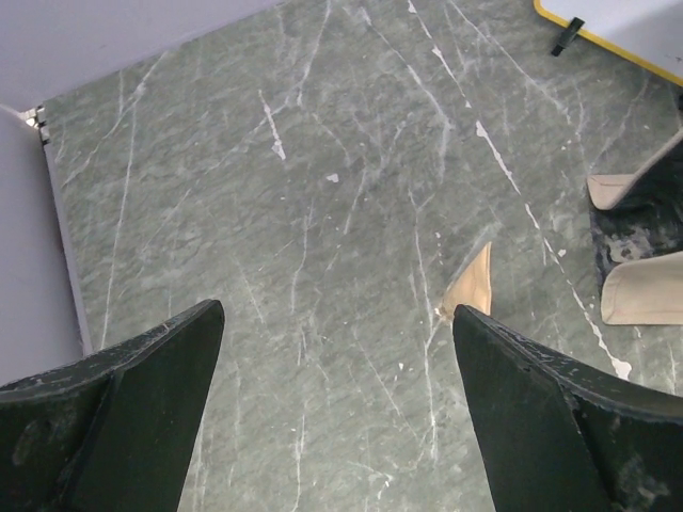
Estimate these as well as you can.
> Work out how much farther the point at (207, 61) lies from the camera than the point at (666, 116) does.
(a) 1.6 inches (b) 2.4 inches (c) 3.4 inches
c
> Work out how much farther the point at (254, 73) lies from the camera than the point at (400, 436) does.
(a) 2.2 inches (b) 4.9 inches
b
> Work out how much farther the point at (134, 76) lies from the camera than the point at (252, 466) does.
(a) 5.4 inches (b) 44.8 inches (c) 22.1 inches (d) 10.9 inches
a
> Distance of the point at (107, 276) from camera < 36 inches?
(a) Yes (b) No
a
